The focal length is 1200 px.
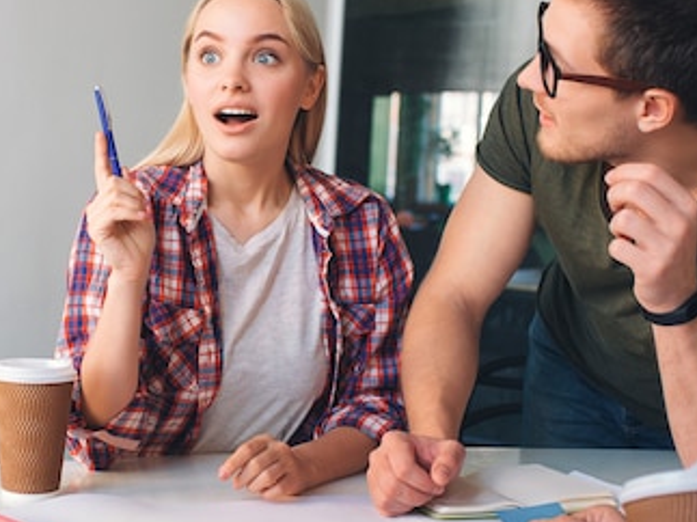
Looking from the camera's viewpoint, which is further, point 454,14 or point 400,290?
point 454,14

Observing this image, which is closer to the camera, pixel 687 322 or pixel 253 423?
pixel 687 322

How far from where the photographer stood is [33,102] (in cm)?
337

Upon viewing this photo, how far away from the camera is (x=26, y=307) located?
342 centimetres

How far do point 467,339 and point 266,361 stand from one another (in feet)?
1.19

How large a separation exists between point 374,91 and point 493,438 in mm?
1333

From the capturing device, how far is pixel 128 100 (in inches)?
144

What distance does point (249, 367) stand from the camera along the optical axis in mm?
2089

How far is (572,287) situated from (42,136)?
1719mm

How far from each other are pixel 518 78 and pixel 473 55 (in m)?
2.04

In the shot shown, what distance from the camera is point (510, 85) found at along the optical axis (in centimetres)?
242

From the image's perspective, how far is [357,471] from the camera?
175 centimetres

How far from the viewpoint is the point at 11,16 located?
3.31 m

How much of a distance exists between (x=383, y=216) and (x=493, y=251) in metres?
0.24

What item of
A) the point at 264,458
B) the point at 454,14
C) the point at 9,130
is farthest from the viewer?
the point at 454,14

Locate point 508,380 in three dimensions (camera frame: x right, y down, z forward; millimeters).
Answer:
(431, 325, 3292)

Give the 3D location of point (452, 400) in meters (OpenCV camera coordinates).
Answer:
(0.17, 0.23, 2.01)

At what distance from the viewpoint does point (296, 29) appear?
2.17m

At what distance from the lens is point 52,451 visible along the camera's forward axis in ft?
4.87

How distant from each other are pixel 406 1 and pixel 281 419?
101 inches

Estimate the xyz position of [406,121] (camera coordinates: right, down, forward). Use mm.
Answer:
(206, -498, 4320)

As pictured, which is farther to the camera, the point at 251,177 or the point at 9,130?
the point at 9,130

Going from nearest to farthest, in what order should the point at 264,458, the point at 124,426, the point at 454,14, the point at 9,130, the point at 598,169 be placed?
the point at 264,458, the point at 124,426, the point at 598,169, the point at 9,130, the point at 454,14
